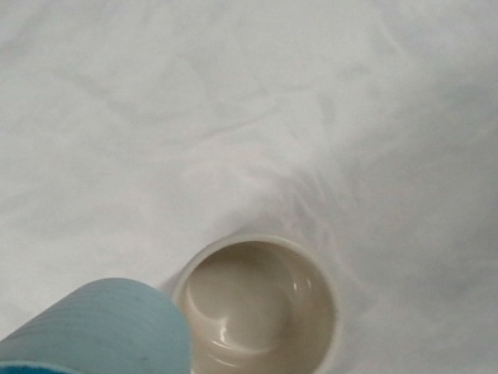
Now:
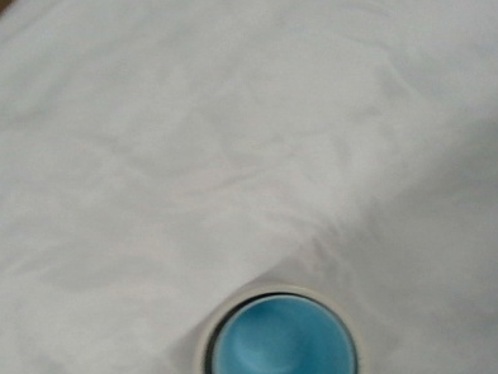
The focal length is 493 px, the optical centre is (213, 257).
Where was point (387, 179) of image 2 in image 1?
[370, 139]
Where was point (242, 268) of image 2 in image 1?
[220, 222]
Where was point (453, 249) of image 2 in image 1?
[430, 213]
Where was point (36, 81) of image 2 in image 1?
[11, 13]
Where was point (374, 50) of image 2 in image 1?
[366, 5]
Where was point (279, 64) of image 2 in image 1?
[269, 12]
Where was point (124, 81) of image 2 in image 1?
[106, 20]
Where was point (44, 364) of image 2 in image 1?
[12, 312]
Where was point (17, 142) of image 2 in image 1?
out of view
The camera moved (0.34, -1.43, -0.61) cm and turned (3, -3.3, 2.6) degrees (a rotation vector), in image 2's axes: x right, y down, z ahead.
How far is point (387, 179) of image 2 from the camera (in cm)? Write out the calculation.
Match in image 1: (370, 139)
Lens distortion: small
Without the rotation = (370, 139) rotated by (-3, 3.3, -2.6) degrees = (395, 156)
Shift in y = 156 - 179 = -23 px
Pixels from centre = 156 - 257 = -101 px
Depth = (focal length * move down - pixels from centre * move ahead) / shift = (493 * (-1.43) - (-101) * (-0.61)) / (-23) = (-704.99 - 61.61) / (-23) = -766.6 / (-23) = 33.3 cm
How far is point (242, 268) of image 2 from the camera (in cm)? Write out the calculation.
Match in image 1: (220, 222)
Lens distortion: small
Without the rotation = (220, 222) rotated by (-3, 3.3, -2.6) degrees = (247, 247)
Shift in y = 247 - 268 = -21 px
Pixels from centre = 247 - 257 = -10 px
Depth = (focal length * move down - pixels from centre * move ahead) / shift = (493 * (-1.43) - (-10) * (-0.61)) / (-21) = (-704.99 - 6.1) / (-21) = -711.09 / (-21) = 33.9 cm
